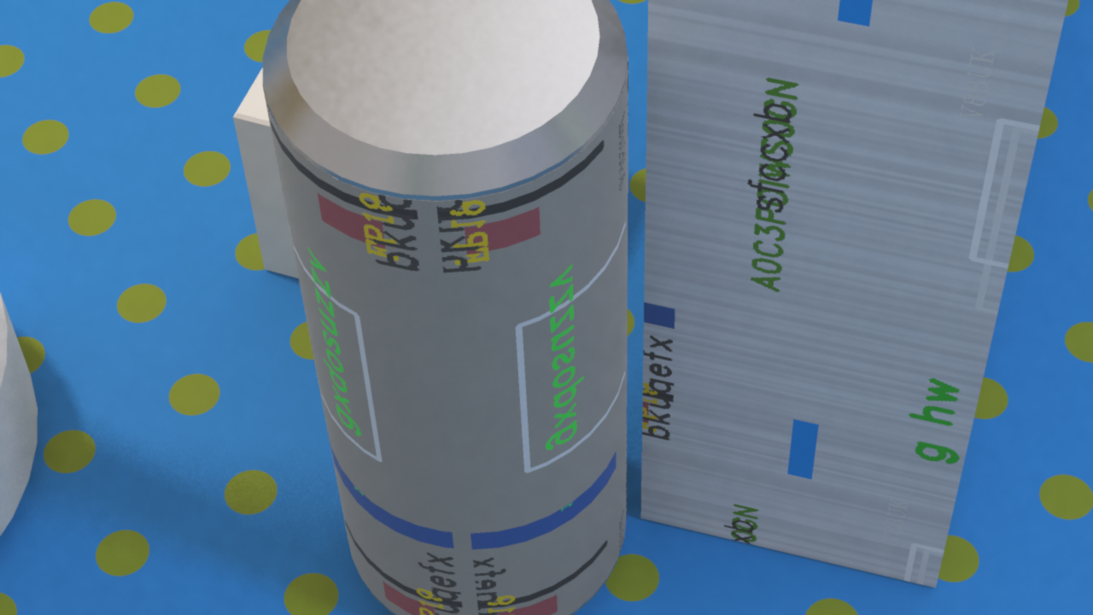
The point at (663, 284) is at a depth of three hundred sixty millimetres.
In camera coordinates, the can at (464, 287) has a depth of three hundred seventeen millimetres.
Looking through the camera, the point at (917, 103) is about three hundred eleven millimetres away.
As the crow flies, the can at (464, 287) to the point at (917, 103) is seventy millimetres.
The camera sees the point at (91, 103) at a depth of four hundred ninety-one millimetres.
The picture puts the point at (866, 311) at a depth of three hundred fifty-one millimetres.
